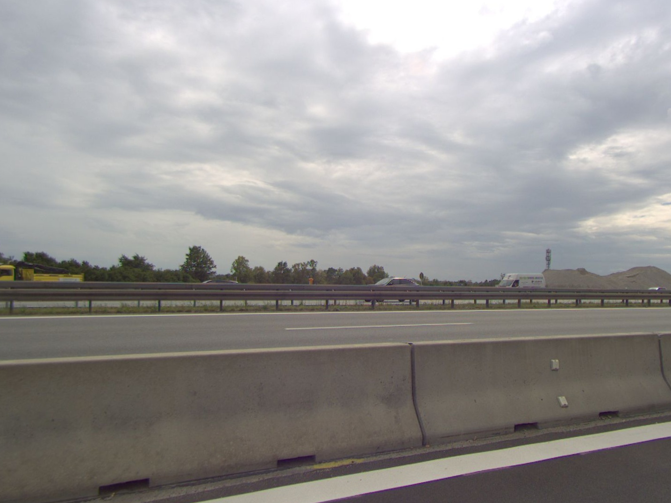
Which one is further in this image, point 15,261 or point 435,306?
point 15,261

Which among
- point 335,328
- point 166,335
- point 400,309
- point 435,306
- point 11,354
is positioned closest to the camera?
point 11,354

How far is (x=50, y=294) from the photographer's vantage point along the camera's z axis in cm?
1371

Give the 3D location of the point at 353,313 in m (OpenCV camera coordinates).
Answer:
(0.62, 1.96, 15.09)

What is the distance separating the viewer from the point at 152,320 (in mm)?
12141

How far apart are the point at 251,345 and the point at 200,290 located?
7424 millimetres

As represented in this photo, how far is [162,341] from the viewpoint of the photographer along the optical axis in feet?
29.3

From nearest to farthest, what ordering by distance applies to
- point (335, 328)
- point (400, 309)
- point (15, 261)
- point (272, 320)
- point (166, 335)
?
point (166, 335), point (335, 328), point (272, 320), point (400, 309), point (15, 261)

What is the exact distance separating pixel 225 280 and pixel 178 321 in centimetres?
652

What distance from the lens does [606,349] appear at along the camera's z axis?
5164mm

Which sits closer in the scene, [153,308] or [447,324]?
[447,324]

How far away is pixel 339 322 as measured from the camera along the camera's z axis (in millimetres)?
12731

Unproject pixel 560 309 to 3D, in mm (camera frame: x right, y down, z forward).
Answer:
(9368, 2322, 18842)

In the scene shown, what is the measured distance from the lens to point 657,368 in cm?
543

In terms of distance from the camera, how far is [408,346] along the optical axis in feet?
29.0

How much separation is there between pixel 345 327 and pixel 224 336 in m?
3.10

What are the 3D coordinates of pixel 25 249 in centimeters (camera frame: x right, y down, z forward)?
(-3447, -20, 5221)

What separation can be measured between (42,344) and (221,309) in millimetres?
7287

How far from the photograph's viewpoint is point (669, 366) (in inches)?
217

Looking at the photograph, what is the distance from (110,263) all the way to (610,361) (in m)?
64.3

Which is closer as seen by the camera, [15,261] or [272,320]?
[272,320]

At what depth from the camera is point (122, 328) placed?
35.2 feet

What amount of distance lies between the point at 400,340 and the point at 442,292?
10.2 m
